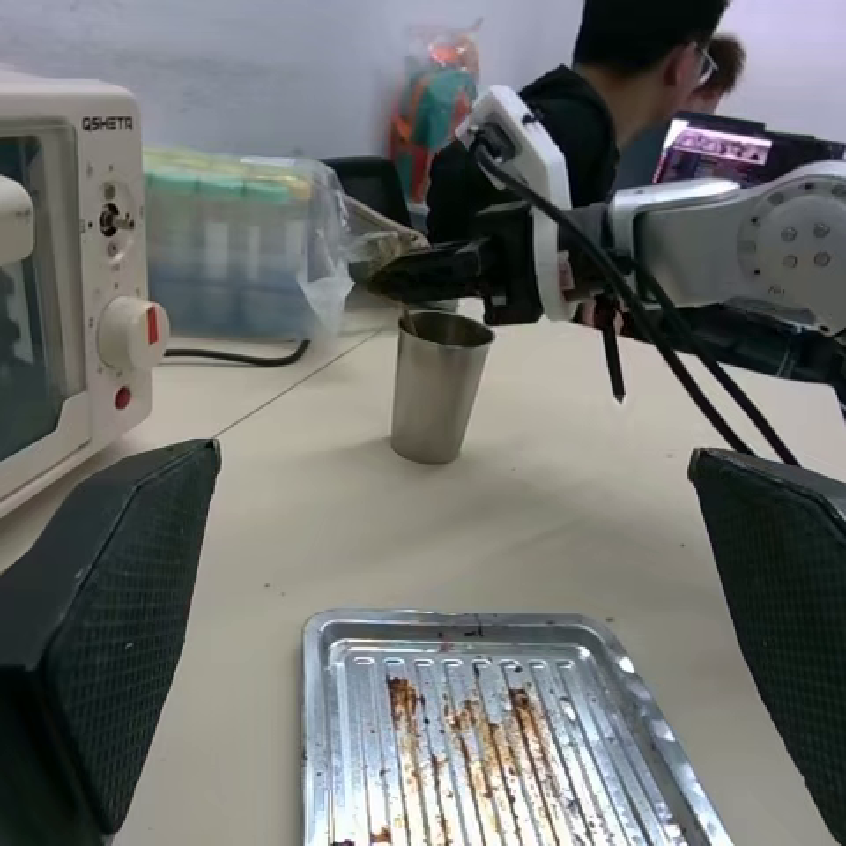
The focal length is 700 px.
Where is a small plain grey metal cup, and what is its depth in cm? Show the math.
Location: (436, 386)
Edge pixels: (409, 458), (451, 314)
Span in pixels = sqrt((451 - 409)**2 + (458 - 314)**2) = 150 px
Real span ~ 9.6 cm
Depth = focal length * real span / span in pixels = 700 * 9.6 / 150 = 44.8 cm
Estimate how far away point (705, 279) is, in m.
0.333
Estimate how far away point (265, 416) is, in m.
0.480
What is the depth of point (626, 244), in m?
0.340
